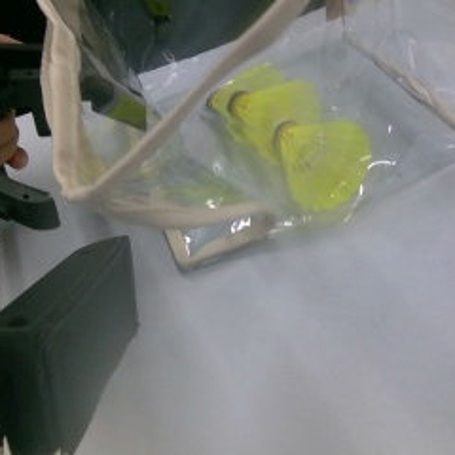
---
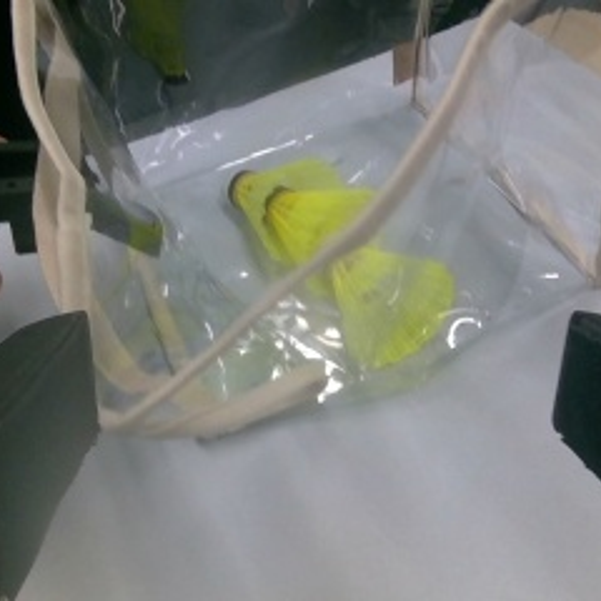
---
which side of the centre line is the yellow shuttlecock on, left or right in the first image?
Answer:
Right
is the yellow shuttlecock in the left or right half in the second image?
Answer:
Right
